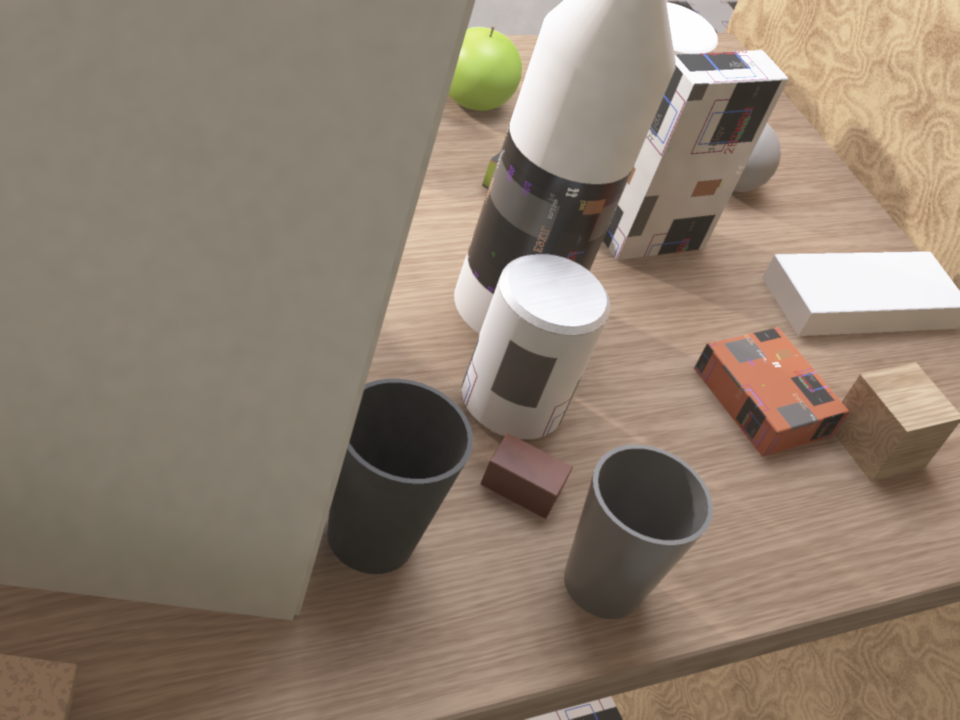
The box seen at x=694, y=152 sits 100.6 centimetres from the camera.
The range from the camera to the cube seen at x=895, y=421 is 93.1 centimetres.
Of the cup seen at x=648, y=507 and pixel x=743, y=335, the lower depth value goes to the cup seen at x=648, y=507.
The estimated depth of pixel x=655, y=213 from the camera is 104.1 centimetres.
Looking at pixel x=727, y=719 and pixel x=872, y=593, what sits nearer the lens is pixel x=872, y=593.
Depth comparison of pixel x=695, y=161 and pixel x=513, y=371: the farther is pixel x=695, y=161.
In camera coordinates, pixel x=695, y=86 has a depth of 95.0 centimetres.
